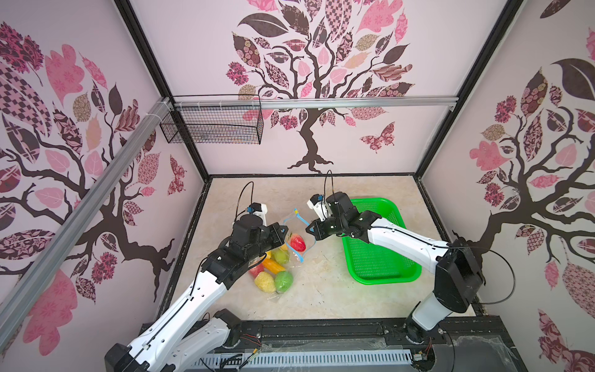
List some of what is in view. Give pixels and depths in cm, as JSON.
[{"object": "black base rail", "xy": [464, 343], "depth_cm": 74.1}]
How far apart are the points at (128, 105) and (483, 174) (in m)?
1.260
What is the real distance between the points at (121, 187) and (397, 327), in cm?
101.0
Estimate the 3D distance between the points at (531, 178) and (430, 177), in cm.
56.3
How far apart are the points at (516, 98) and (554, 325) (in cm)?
67.0
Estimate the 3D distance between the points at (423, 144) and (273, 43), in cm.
86.0
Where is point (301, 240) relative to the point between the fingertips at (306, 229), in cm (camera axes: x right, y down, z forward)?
-1.7, 4.1, 0.8
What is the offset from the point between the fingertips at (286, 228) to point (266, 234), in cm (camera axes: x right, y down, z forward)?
-5.0, 0.3, -10.5
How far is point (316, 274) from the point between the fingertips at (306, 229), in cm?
20.6
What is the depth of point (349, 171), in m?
1.278
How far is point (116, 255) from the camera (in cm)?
69.0
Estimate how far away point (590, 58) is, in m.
0.528
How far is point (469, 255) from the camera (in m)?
0.469
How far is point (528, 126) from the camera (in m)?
0.673
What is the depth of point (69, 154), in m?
0.544
